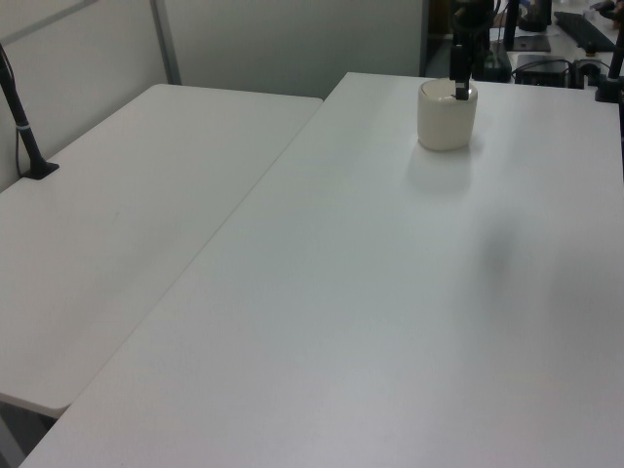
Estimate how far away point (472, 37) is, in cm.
100.1
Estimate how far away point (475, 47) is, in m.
1.013
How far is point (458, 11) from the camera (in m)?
0.977
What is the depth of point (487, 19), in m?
0.982
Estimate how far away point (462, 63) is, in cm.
99.0
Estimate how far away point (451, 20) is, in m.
1.000
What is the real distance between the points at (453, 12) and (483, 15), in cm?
4.8
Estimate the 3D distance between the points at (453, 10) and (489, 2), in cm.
5.8
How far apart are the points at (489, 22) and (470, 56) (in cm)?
6.0
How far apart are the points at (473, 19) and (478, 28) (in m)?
0.019
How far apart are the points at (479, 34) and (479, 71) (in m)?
0.088
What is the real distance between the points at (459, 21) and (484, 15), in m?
0.039
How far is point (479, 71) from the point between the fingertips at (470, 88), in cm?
4.6
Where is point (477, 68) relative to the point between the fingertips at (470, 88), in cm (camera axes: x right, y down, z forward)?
1.7, -4.1, 1.8
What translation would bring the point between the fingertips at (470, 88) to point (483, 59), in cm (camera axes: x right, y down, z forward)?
2.4, -5.3, 0.4
